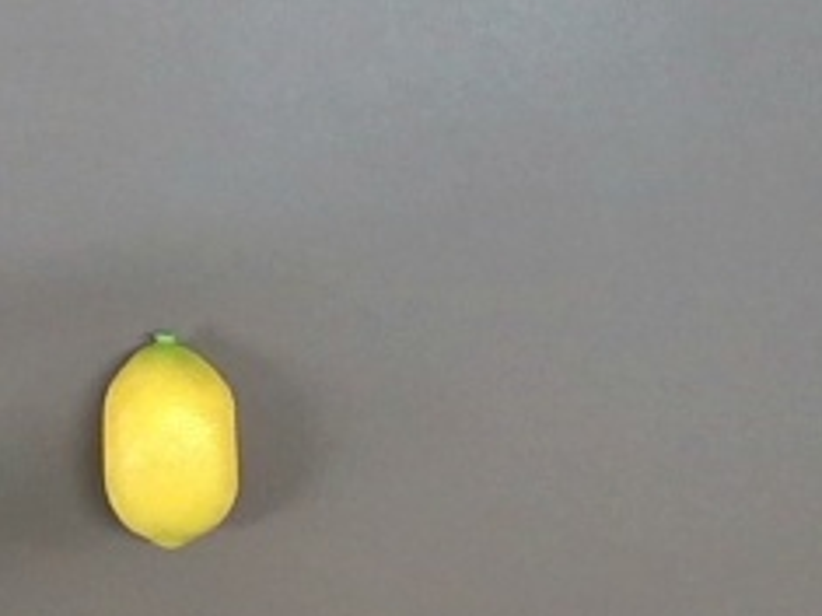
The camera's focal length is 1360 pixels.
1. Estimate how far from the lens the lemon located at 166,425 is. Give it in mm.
573 mm
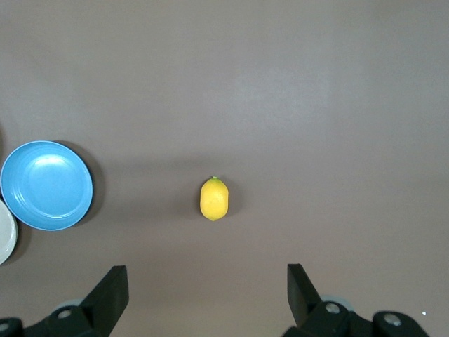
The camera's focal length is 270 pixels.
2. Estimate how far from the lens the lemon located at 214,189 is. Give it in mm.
551 mm
